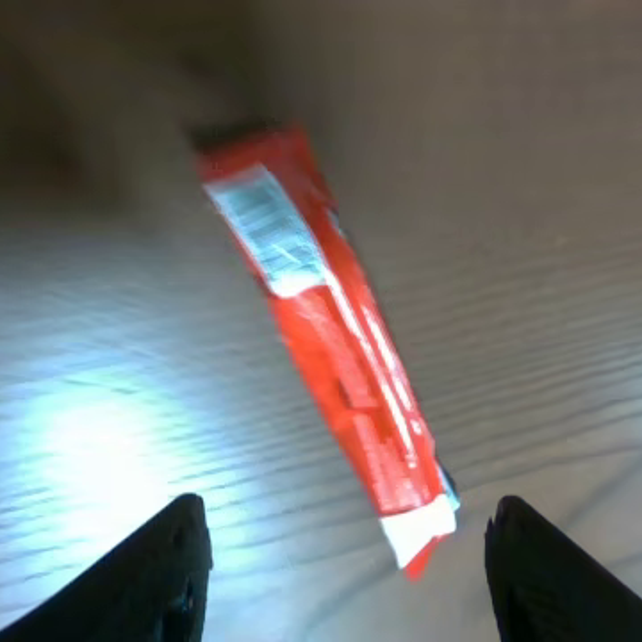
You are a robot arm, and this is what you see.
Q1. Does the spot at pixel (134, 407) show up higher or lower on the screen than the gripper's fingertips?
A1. higher

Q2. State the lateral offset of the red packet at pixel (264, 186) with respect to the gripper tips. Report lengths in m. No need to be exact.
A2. left by 0.02

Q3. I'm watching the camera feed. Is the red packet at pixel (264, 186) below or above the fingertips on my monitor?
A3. above

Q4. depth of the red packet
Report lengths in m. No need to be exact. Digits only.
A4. 0.14

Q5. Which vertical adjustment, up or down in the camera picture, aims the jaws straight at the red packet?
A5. up

